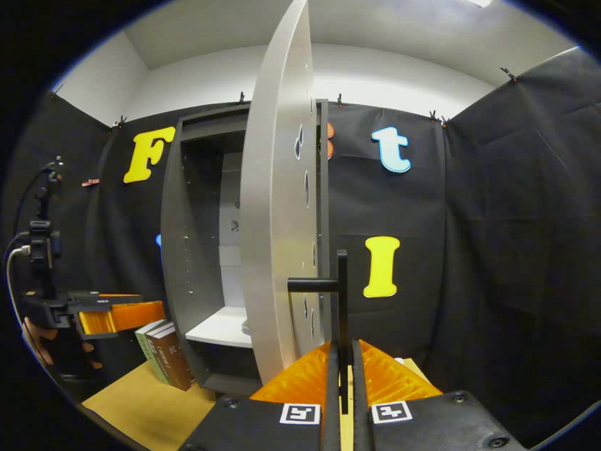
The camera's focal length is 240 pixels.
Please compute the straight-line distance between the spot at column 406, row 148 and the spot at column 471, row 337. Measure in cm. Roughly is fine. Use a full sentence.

The segment joining the spot at column 406, row 148 and the spot at column 471, row 337 has a length of 108 centimeters.

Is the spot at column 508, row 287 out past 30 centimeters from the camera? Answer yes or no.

Yes

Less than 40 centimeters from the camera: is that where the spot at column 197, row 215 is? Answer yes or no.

No

